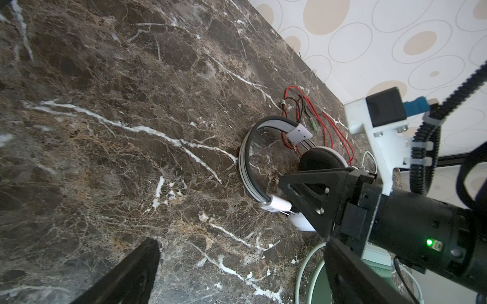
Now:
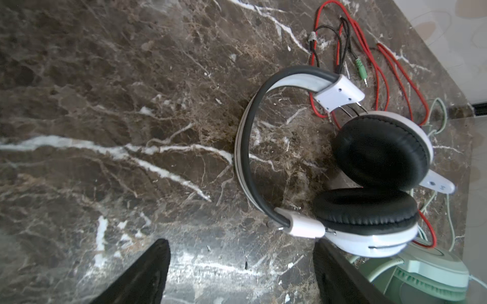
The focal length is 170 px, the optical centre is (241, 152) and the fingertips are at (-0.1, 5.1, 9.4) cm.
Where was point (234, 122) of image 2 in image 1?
[238, 139]
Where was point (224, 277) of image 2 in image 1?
[225, 239]
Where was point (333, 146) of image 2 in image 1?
[298, 167]
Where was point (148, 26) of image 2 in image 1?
[199, 84]
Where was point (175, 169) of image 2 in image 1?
[203, 159]
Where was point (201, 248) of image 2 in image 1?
[213, 213]
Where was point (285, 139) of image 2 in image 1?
[268, 156]
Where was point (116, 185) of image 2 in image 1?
[172, 160]
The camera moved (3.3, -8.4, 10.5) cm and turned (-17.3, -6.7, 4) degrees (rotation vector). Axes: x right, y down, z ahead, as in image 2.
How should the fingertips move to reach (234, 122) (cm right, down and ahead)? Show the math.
Match in image 1: (238, 139)
Lens distortion: small
Without the rotation = (238, 139) rotated by (17.3, 6.7, -4) degrees = (256, 84)
Parallax in y = 84 - 122 = -38 px
Pixels from centre = 84 - 152 = -68 px
Depth = (focal length × move down - pixels from centre × move ahead) / parallax = (170 × (-8.4) - (-68) × 10.5) / (-38) = (-1428 - (-714)) / (-38) = -714 / (-38) = 18.8 cm
Right of the camera ≈ -0.8 cm
Down from the camera ≈ -3.0 cm
From the fingertips = (right, down, depth) - fingertips = (-0.8, -3.0, 18.8) - (-0.1, 5.1, 9.4) = (-0.7, -8.1, 9.4) cm
Is that point where the fingertips would close? no
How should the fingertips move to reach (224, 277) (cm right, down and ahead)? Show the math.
Match in image 1: (225, 239)
Lens distortion: small
Without the rotation = (225, 239) rotated by (17.3, 6.7, -4) degrees = (249, 181)
Parallax in y = 181 - 277 = -96 px
Pixels from centre = 181 - 152 = 29 px
Depth = (focal length × move down - pixels from centre × move ahead) / parallax = (170 × (-8.4) - 29 × 10.5) / (-96) = (-1428 - 304.5) / (-96) = -1732.5 / (-96) = 18.0 cm
Right of the camera ≈ -1.8 cm
Down from the camera ≈ 12.4 cm
From the fingertips = (right, down, depth) - fingertips = (-1.8, 12.4, 18.0) - (-0.1, 5.1, 9.4) = (-1.7, 7.3, 8.6) cm
Is that point where the fingertips would close? no
